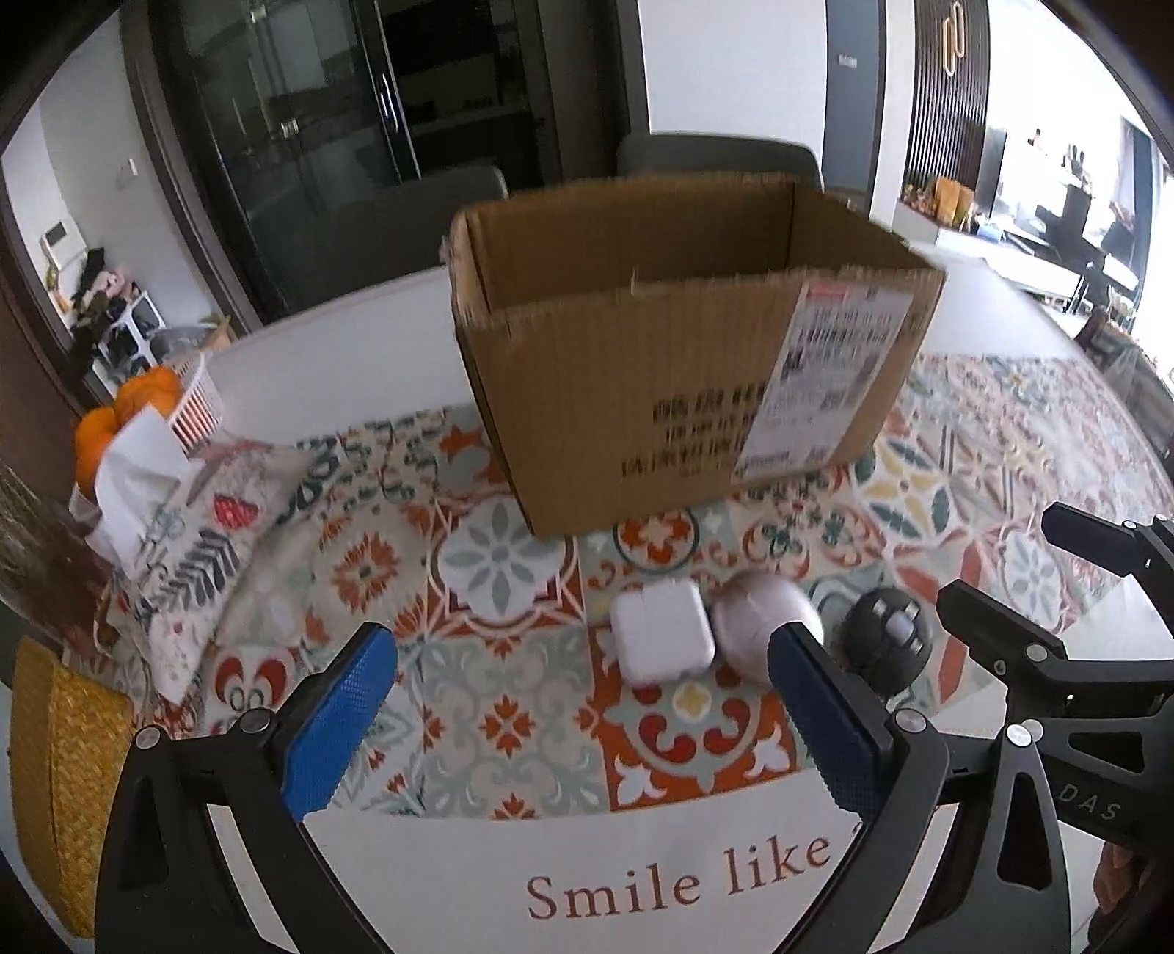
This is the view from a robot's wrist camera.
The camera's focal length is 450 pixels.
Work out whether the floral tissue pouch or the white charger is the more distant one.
floral tissue pouch
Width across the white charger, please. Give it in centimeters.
4.4
